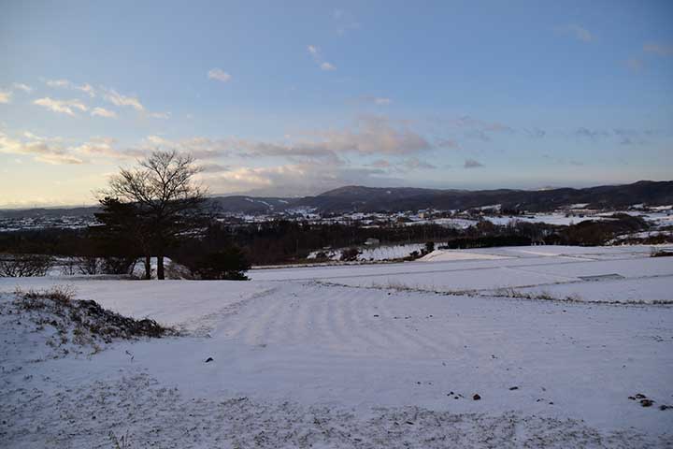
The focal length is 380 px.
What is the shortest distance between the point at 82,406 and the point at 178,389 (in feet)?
3.57

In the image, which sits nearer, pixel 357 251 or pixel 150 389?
pixel 150 389

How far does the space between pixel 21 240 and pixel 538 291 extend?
41029mm

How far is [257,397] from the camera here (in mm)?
5023

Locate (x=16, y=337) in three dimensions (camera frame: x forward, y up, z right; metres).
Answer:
(6.02, -1.80, -5.10)

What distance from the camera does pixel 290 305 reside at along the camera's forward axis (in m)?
12.1

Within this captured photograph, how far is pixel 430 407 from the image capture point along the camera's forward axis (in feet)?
16.0

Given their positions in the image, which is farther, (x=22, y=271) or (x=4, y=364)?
(x=22, y=271)

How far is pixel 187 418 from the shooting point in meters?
4.34

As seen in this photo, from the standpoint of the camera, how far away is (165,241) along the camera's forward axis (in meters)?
22.1

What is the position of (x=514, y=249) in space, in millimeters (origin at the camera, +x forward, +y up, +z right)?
(57094, -3747, 26936)

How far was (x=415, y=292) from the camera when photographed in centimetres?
1505

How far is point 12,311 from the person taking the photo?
6703 millimetres

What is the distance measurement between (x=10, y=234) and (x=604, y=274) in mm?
67103

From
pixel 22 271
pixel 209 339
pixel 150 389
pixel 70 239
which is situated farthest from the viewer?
pixel 70 239

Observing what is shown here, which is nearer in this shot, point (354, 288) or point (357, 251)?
point (354, 288)

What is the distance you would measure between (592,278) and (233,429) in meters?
29.4

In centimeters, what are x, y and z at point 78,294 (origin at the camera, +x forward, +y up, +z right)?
(1448, -267, -991)

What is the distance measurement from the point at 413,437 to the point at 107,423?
11.0 ft

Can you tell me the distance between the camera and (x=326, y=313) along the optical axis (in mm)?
10914

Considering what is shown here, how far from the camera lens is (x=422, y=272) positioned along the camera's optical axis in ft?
106

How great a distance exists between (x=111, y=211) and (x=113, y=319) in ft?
54.6

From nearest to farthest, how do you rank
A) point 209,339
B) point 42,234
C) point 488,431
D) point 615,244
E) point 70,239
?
point 488,431 → point 209,339 → point 70,239 → point 42,234 → point 615,244
